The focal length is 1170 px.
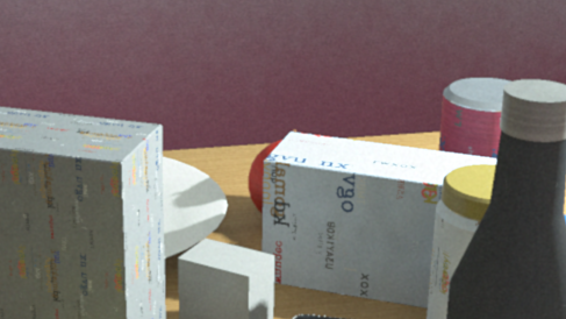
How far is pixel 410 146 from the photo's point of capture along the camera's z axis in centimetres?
108.0

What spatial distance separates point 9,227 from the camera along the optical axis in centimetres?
64.7

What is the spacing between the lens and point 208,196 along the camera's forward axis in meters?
0.909

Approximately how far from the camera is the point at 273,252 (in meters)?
0.811

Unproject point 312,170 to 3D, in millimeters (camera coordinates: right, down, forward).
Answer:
(19, 7, 781)

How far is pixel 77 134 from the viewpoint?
653 mm

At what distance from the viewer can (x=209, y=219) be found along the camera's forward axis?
869 mm

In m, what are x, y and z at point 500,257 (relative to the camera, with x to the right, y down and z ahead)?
(0.092, 0.042, 0.497)

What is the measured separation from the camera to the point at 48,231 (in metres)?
0.641

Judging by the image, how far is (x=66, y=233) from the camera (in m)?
0.639

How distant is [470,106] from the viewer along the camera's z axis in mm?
819

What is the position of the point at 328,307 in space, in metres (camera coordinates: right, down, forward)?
(0.031, 0.100, 0.789)
